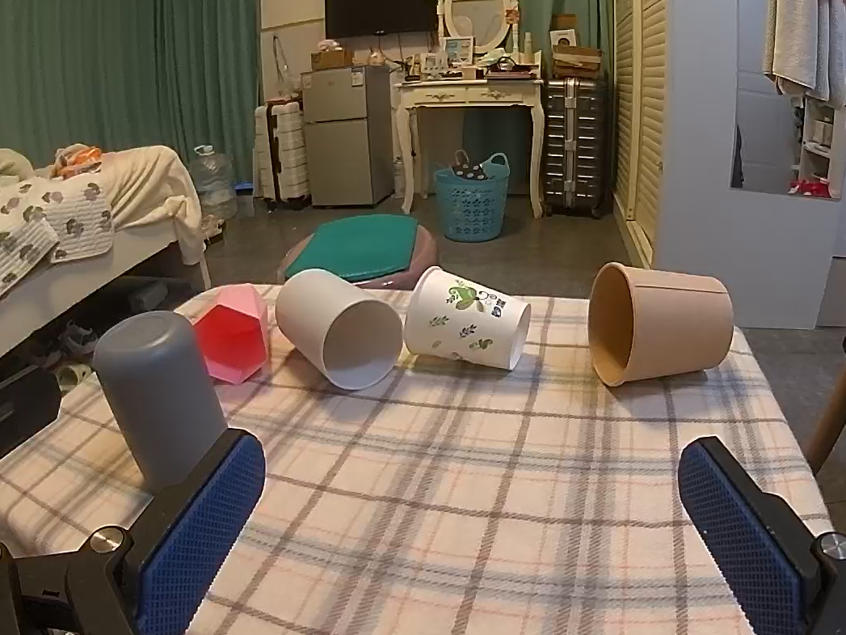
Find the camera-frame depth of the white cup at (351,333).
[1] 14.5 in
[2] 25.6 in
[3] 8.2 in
[1]
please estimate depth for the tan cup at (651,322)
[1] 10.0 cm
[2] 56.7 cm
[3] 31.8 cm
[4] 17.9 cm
[3]
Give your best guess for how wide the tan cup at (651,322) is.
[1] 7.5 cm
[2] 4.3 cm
[1]
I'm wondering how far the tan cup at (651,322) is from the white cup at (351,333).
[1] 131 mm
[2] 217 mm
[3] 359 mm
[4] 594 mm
[2]
